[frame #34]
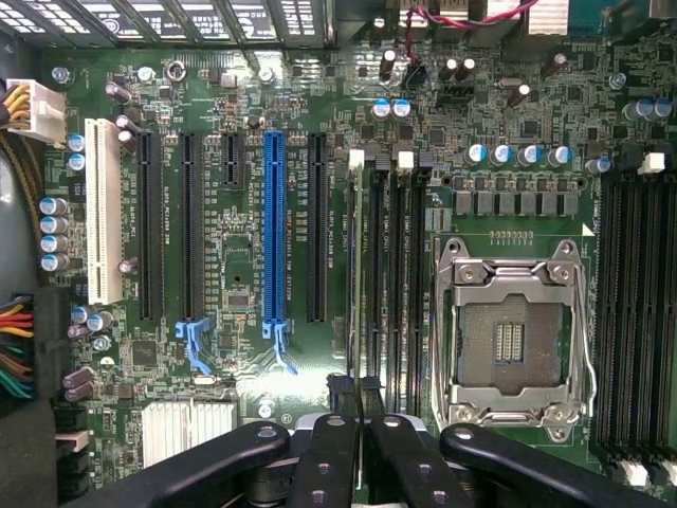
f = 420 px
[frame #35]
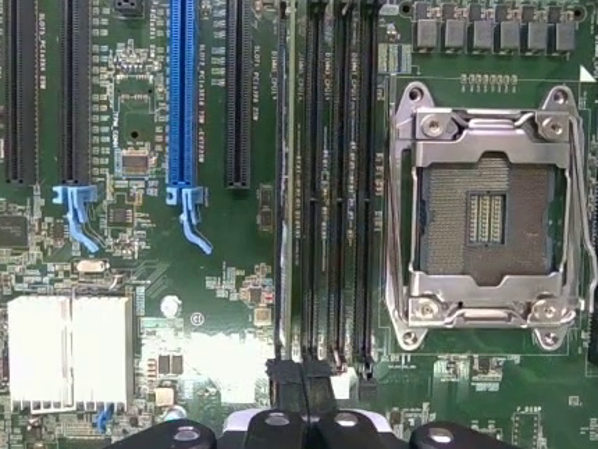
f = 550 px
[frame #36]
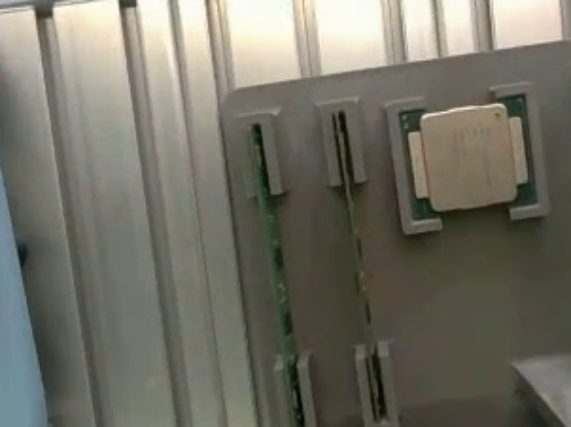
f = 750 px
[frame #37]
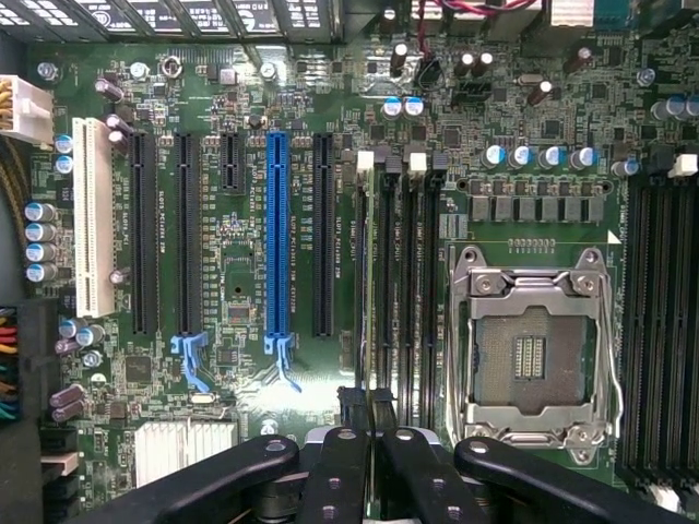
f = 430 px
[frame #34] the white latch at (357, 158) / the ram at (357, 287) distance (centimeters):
6.2
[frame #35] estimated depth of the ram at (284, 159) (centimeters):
20.7
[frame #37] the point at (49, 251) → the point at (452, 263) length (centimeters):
18.3
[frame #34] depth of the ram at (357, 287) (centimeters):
20.4
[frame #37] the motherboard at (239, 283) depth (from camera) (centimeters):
19.8
